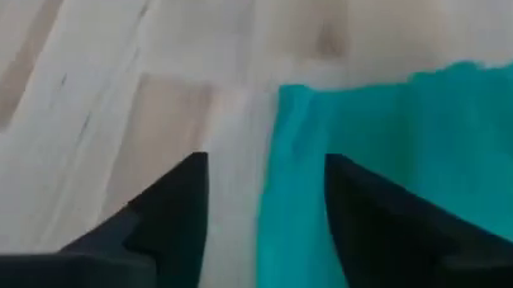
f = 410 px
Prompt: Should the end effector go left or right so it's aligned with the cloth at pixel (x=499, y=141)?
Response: The answer is right.

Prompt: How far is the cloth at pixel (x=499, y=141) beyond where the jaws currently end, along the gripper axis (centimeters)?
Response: The cloth at pixel (x=499, y=141) is 3.9 cm ahead.

